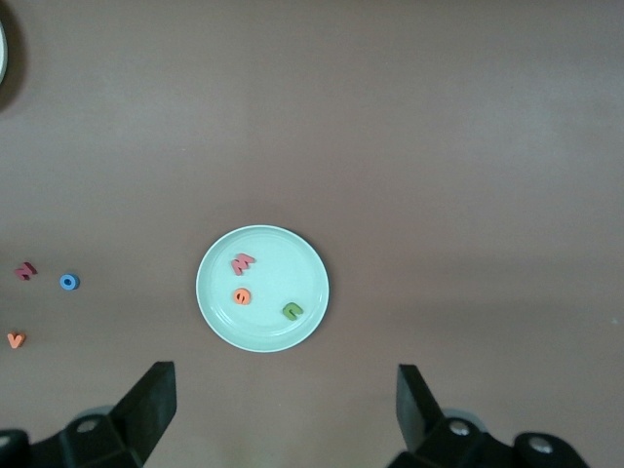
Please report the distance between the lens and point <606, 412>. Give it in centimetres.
Point <606, 412> sits 61.0 cm from the camera.

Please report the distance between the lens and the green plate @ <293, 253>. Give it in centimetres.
Relative to the camera, the green plate @ <293, 253> sits at a depth of 57.2 cm.

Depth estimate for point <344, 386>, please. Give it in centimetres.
Relative to the camera, point <344, 386> sits at a depth of 61.5 cm.

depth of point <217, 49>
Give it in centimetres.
The camera's distance to point <217, 49> comes out to 53.1 cm.

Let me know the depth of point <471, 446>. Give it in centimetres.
The camera's distance to point <471, 446> comes out to 9.7 cm.

